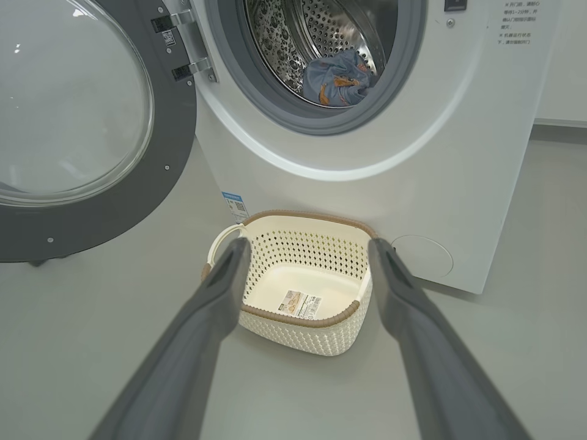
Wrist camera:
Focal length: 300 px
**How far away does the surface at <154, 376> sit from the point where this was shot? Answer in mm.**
Approx. 61mm.

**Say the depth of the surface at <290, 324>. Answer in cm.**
Approx. 44cm.

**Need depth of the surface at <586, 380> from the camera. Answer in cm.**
Approx. 41cm.

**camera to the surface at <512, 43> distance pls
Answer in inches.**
Approx. 12in.

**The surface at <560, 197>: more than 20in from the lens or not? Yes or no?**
Yes.

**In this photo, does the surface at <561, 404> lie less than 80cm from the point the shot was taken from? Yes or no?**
Yes.

